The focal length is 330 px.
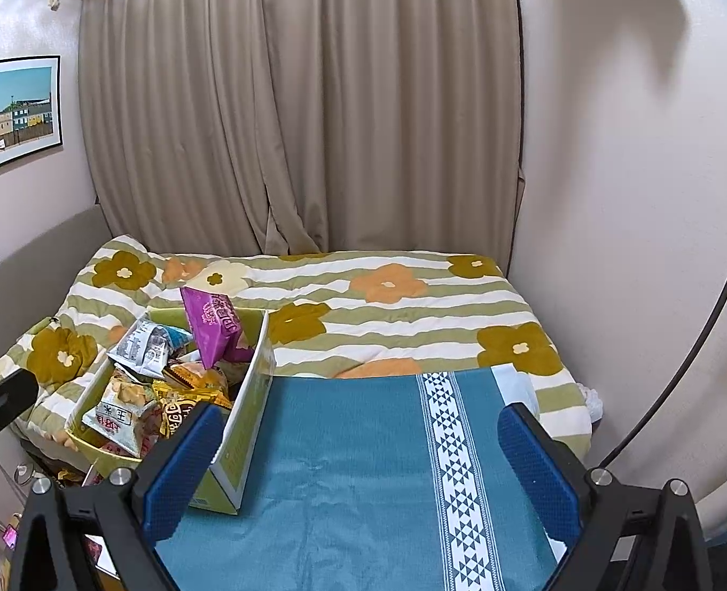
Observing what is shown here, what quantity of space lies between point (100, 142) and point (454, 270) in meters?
1.88

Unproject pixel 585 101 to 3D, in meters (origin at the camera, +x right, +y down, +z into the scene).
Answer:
(0.741, -0.661, 0.767)

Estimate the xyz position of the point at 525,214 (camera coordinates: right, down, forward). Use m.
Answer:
(0.736, -0.376, 1.342)

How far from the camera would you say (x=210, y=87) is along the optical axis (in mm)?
1119

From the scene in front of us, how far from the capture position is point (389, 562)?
0.29m

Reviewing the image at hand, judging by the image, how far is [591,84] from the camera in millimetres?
704

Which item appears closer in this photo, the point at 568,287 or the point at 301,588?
the point at 301,588

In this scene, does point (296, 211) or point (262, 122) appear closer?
point (262, 122)

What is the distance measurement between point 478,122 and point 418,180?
1.312ft

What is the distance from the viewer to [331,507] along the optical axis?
0.36 m

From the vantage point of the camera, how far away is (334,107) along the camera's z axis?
1.28 metres

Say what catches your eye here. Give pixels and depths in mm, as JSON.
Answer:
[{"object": "worktop", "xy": [357, 460], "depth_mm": 420}]

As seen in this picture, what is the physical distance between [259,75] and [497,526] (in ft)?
5.08

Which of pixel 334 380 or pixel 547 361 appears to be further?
pixel 547 361

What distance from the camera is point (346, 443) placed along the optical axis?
446mm

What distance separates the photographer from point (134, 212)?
140.4 cm

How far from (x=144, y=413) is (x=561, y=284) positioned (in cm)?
128.0

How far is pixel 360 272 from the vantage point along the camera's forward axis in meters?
1.30
